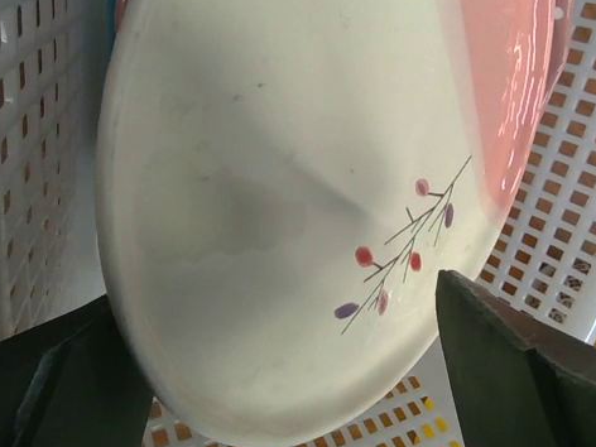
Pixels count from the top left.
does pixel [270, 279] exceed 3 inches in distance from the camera yes
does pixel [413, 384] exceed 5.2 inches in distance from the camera yes
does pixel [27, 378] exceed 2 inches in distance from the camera yes
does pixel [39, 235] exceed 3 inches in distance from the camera yes
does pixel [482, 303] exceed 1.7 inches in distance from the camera yes
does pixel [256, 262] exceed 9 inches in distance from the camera no
